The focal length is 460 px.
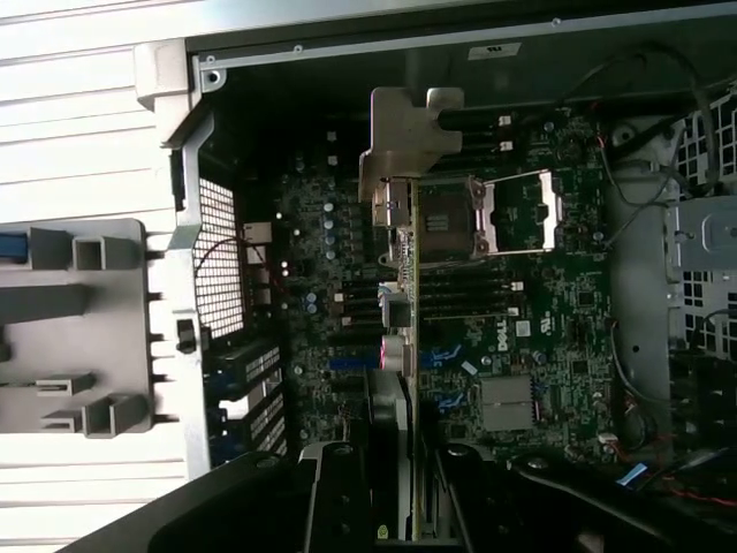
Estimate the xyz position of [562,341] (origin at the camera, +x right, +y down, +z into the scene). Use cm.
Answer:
(16.7, 5.1, 38.7)

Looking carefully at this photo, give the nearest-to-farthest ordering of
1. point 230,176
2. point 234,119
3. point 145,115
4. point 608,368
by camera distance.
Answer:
point 234,119 → point 230,176 → point 608,368 → point 145,115

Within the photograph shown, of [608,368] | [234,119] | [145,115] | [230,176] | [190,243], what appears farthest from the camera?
[145,115]

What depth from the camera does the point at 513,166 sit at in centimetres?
38.4

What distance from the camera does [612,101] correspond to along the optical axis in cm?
37.5

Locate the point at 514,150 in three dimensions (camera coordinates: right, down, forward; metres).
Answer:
(0.124, -0.111, 0.381)

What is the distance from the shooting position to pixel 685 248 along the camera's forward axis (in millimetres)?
299

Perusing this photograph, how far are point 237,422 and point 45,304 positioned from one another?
8.90 inches

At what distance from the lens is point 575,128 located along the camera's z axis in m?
0.380

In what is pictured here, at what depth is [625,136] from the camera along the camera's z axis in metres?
0.390

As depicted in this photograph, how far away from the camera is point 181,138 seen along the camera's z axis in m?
0.265

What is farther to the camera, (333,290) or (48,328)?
(48,328)

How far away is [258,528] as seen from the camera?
93mm

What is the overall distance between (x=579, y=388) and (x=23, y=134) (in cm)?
57.7

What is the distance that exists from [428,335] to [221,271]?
0.181 meters

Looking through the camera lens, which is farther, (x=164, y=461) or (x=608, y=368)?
(x=164, y=461)

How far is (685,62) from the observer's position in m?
0.285

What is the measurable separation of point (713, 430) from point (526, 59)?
28.1 centimetres

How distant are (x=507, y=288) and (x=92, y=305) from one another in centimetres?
39.0

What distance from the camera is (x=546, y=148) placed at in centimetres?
38.2

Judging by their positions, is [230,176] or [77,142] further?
[77,142]

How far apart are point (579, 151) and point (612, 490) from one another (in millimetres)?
349

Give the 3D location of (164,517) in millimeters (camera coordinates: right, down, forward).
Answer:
(-35, 41, 78)
